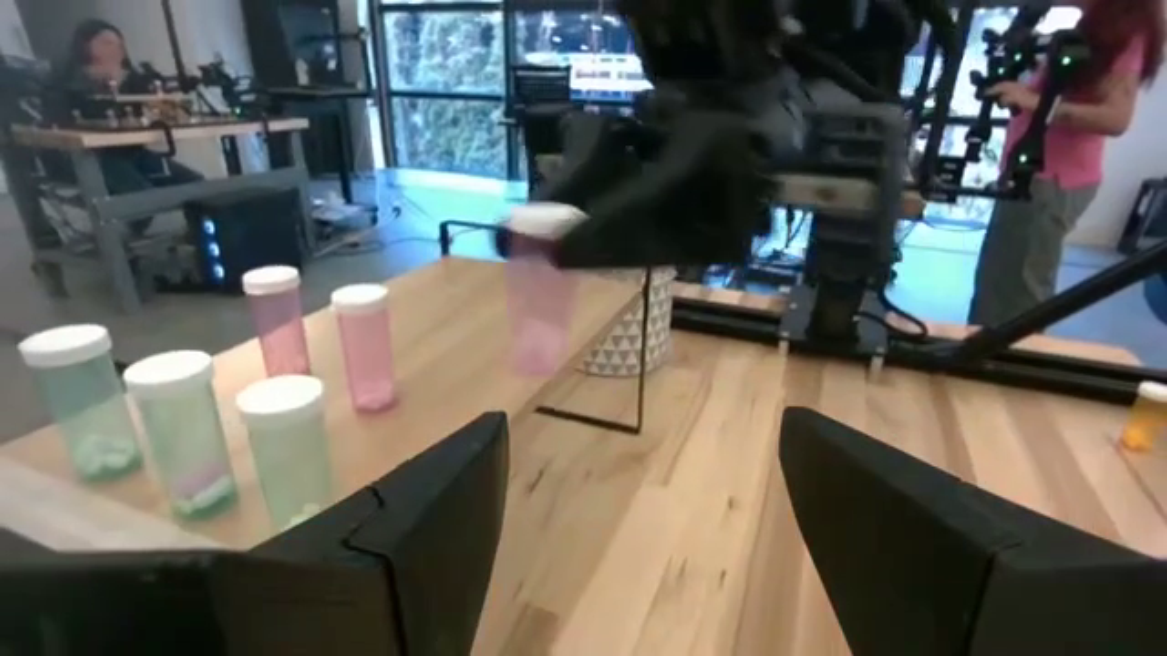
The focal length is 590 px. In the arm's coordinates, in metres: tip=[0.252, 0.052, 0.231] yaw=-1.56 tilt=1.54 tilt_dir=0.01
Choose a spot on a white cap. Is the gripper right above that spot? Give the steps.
White cap: at (66, 345)
Going straight down, the gripper lands: below the picture
Offset right in the picture ≈ -0.211 m
Offset up in the picture ≈ 0.113 m
Picture right, in the arm's axes = (cos(yaw), sin(yaw)) = (cos(-1.56), sin(-1.56)) = (0.011, -1.000)
Picture up, in the arm's axes = (-sin(yaw), cos(yaw)) = (1.000, 0.011)
Move = offset right * picture right + offset up * picture up = -0.211 * (0.011, -1.000) + 0.113 * (1.000, 0.011) = (0.111, 0.212) m
Goal = tip + move = (0.252, 0.052) + (0.111, 0.212) = (0.363, 0.264) m
Distance to move = sqrt(0.111^2 + 0.212^2) = 0.239 m
Lined up (within 0.02 m)? 0.239 >= 0.02, so no
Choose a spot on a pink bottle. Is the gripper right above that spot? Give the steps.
Pink bottle: at (358, 299)
Going straight down, the gripper lands: below the picture
Offset right in the picture ≈ -0.120 m
Offset up in the picture ≈ 0.174 m
Picture right, in the arm's axes = (cos(yaw), sin(yaw)) = (cos(-1.56), sin(-1.56)) = (0.011, -1.000)
Picture up, in the arm's axes = (-sin(yaw), cos(yaw)) = (1.000, 0.011)
Move = offset right * picture right + offset up * picture up = -0.120 * (0.011, -1.000) + 0.174 * (1.000, 0.011) = (0.173, 0.122) m
Goal = tip + move = (0.252, 0.052) + (0.173, 0.122) = (0.425, 0.174) m
Distance to move = sqrt(0.173^2 + 0.122^2) = 0.212 m
Lined up (within 0.02 m)? 0.212 >= 0.02, so no
